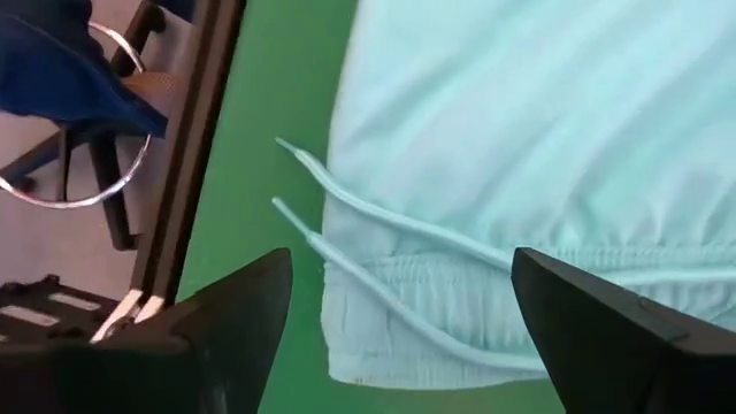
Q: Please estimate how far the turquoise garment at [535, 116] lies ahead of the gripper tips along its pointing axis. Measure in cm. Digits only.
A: 7.9
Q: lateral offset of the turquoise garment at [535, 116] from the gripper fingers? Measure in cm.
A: right: 6.7
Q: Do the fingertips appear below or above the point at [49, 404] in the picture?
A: above
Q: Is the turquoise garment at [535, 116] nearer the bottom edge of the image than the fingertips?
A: no
